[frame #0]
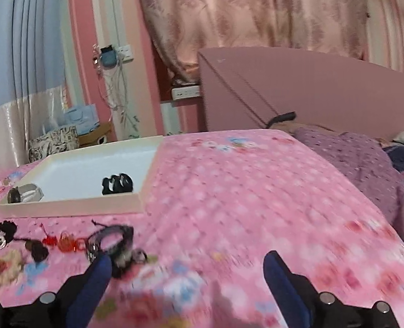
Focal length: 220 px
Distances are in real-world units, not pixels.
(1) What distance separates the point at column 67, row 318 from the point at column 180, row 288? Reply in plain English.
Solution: Around 14.2 centimeters, point to point.
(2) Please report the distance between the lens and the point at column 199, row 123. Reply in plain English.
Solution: About 122.5 centimeters from the camera.
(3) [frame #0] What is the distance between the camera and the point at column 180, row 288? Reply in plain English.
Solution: It's 17.8 centimeters away.
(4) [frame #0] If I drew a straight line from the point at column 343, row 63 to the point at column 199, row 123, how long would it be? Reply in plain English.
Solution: That's roughly 97.5 centimeters.
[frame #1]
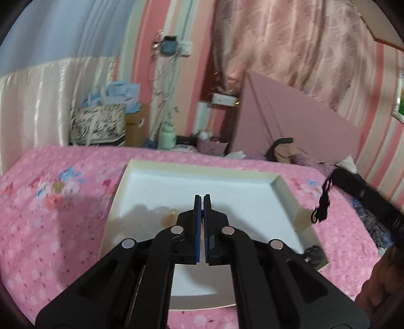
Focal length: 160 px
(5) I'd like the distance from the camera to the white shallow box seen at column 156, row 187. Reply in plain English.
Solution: The camera is 27.1 centimeters from the white shallow box seen at column 156, row 187.
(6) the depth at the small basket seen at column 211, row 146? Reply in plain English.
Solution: It's roughly 97.4 centimeters from the lens.
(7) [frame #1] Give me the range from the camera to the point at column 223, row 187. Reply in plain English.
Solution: Estimated at 30.8 centimeters.
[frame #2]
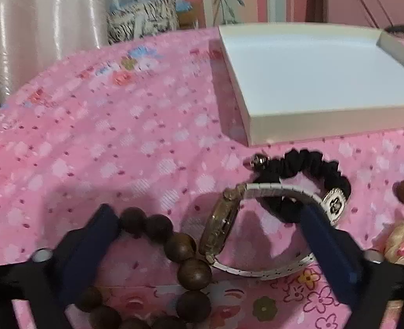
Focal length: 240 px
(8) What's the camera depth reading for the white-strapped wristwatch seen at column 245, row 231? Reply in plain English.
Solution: Roughly 15.1 centimeters from the viewpoint.
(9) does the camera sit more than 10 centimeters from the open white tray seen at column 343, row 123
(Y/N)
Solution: Y.
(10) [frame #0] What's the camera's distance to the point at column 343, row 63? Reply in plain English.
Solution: That's 102.6 centimeters.
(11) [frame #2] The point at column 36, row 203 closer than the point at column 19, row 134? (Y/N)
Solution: Y.
